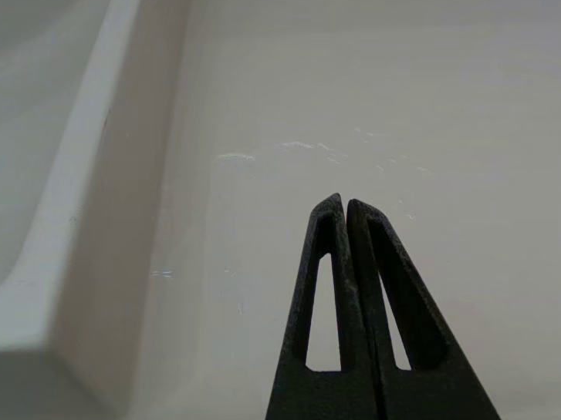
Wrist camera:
[request] How far do you reckon the counter at (473,151) is from the spot at (353,103), in millimeters? Tell me briefly.
[reply] Roughly 71 millimetres.
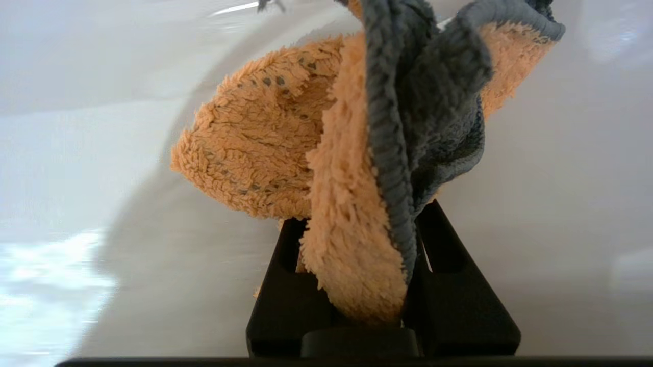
[request] How far do you reckon the spot at (153,42) is from the spot at (153,55), in millimeters? Tell me briefly.
[reply] Roughly 5 millimetres.
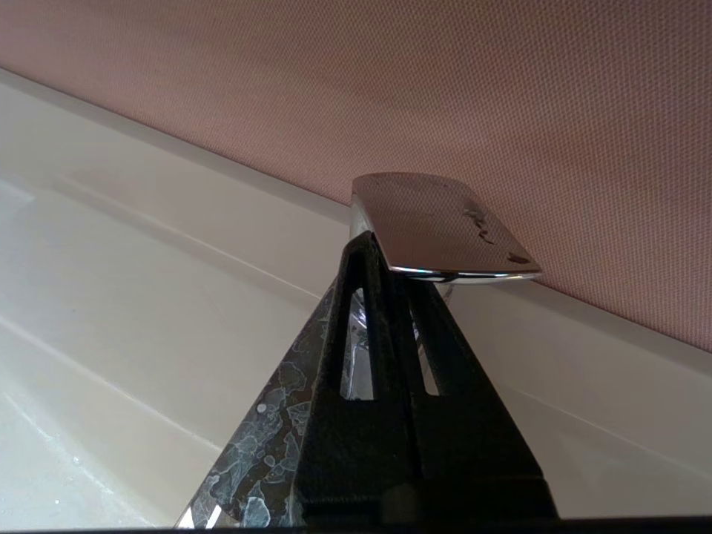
[request] How far do you reckon the spot at (500,347) is from the spot at (506,366), in millimeters? Tell me briefly.
[reply] Roughly 16 millimetres.
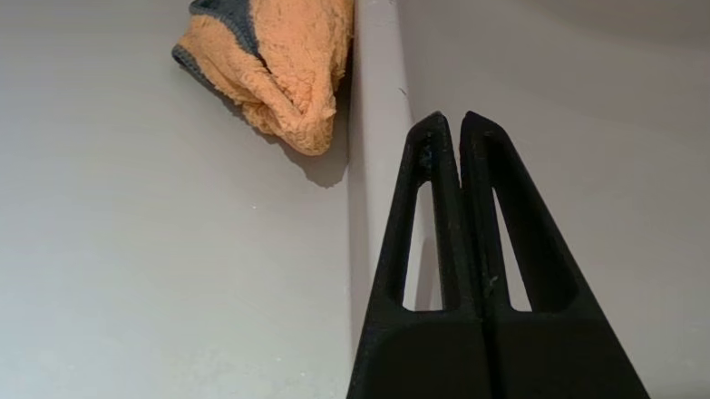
[request] How far do you reckon the orange-yellow towel at (275,30) is from the counter at (48,188), in millimeters? Tell me briefly.
[reply] Roughly 118 millimetres.
